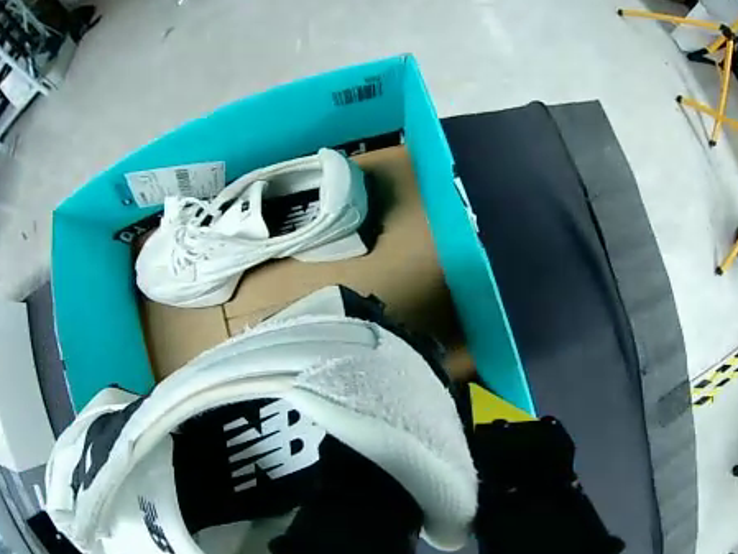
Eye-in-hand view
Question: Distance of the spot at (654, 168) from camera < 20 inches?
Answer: no

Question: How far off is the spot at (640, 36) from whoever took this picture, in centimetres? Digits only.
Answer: 115.0

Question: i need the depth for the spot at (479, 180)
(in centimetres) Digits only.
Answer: 36.6

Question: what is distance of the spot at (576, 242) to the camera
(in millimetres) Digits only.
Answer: 344

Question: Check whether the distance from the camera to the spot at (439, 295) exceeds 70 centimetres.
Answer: no

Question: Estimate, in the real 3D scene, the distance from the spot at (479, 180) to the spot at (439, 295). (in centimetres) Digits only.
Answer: 14.1

